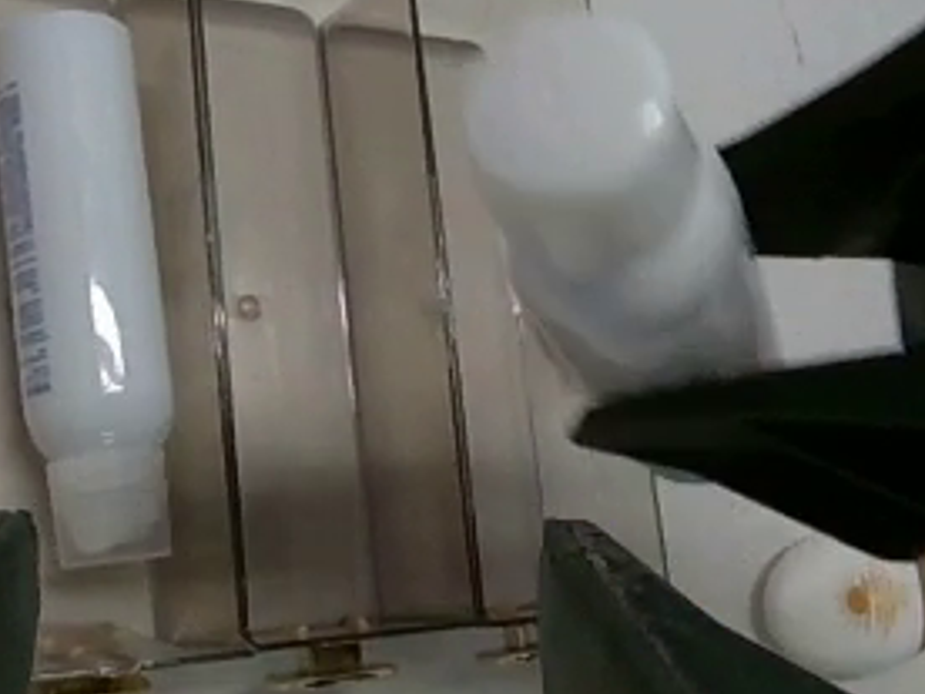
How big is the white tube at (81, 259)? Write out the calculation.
True size ≈ 16.0 cm
Edges: (53, 11), (115, 561)
Size in the image = √((115 − 53)² + (561 − 11)²) = 553 px
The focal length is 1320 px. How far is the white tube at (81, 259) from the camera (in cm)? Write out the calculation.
Distance = focal length × true size / size in the image = 1320 × 16.0 / 553 = 38.2 cm
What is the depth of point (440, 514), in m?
0.471
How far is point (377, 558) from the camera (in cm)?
45.4
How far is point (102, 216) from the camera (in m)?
0.375
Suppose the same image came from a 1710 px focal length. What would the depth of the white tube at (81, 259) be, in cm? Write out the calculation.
Distance = focal length × true size / size in the image = 1710 × 16.0 / 553 = 49.5 cm
